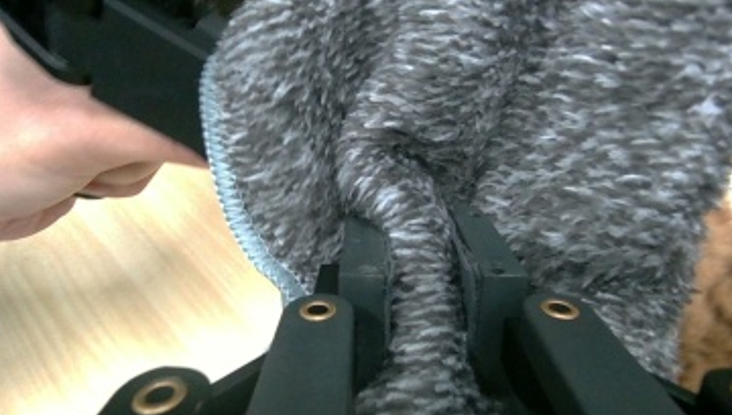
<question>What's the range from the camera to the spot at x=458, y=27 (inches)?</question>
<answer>3in</answer>
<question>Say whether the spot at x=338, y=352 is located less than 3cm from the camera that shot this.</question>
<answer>no</answer>
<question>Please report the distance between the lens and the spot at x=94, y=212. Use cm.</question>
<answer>25cm</answer>
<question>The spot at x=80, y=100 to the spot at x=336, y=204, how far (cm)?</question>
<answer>8cm</answer>
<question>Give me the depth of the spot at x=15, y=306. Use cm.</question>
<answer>23cm</answer>
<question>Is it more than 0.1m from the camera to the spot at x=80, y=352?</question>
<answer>yes</answer>
